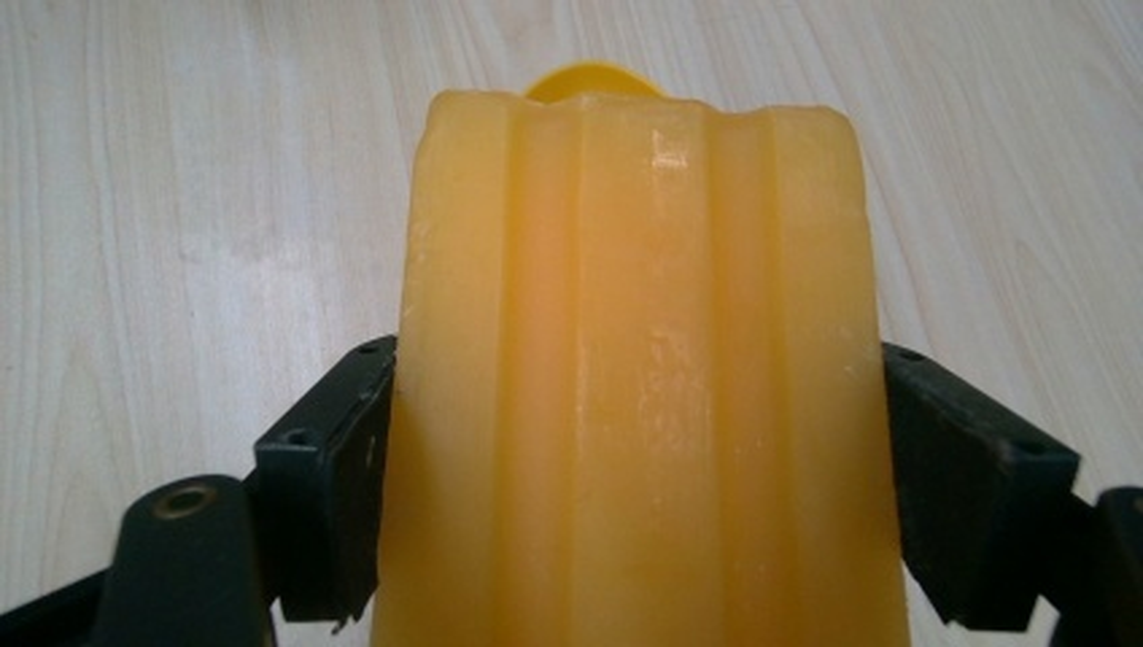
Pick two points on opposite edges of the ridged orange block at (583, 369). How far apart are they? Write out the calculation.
True span ≈ 6.6 cm
Edge pixels: (400, 369), (880, 369)
Span in pixels = 880 − 400 = 480 px
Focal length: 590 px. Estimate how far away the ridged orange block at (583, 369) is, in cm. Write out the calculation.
Depth = focal length × true span ÷ span in pixels = 590 × 6.6 ÷ 480 = 8.1 cm
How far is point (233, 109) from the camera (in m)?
0.223
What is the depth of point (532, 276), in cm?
8.3
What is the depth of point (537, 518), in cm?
7.6
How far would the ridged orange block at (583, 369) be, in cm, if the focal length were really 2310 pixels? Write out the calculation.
Depth = focal length × true span ÷ span in pixels = 2310 × 6.6 ÷ 480 = 31.8 cm
